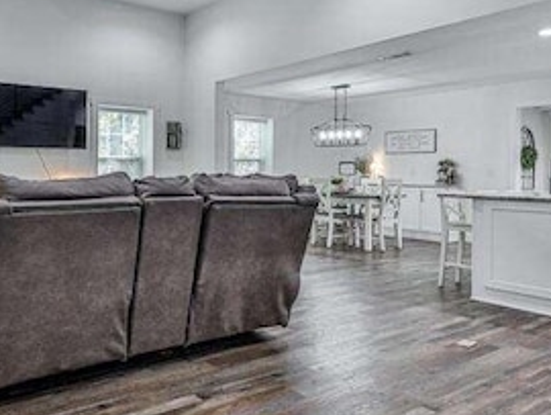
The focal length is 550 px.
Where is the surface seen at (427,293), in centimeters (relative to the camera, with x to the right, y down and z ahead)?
(125, 72, 531)

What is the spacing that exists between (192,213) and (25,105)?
162 inches

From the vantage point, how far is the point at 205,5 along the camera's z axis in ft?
23.9

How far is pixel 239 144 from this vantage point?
9.08 meters

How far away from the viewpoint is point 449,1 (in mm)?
4740

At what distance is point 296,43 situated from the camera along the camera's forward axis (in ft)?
19.9

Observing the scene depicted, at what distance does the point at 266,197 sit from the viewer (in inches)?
131

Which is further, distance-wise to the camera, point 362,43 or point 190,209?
point 362,43

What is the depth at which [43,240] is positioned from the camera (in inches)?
91.9

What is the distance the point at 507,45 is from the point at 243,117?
413 centimetres

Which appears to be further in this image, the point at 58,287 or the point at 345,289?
the point at 345,289

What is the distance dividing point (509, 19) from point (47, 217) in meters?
4.00

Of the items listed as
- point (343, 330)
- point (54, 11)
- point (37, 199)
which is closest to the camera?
point (37, 199)

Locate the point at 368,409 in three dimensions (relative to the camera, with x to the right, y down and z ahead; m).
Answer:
(0.38, 0.91, 2.74)

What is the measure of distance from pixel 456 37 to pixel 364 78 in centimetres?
259

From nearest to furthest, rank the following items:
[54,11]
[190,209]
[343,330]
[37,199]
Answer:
[37,199], [190,209], [343,330], [54,11]

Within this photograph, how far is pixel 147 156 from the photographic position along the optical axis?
7.41m

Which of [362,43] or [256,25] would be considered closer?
[362,43]

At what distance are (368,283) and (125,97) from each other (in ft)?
12.8

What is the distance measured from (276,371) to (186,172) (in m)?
4.96

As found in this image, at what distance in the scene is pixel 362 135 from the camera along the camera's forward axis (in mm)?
8202

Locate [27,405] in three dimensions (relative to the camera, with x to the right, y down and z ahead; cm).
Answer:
(-116, 92, 242)

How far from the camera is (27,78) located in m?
6.02
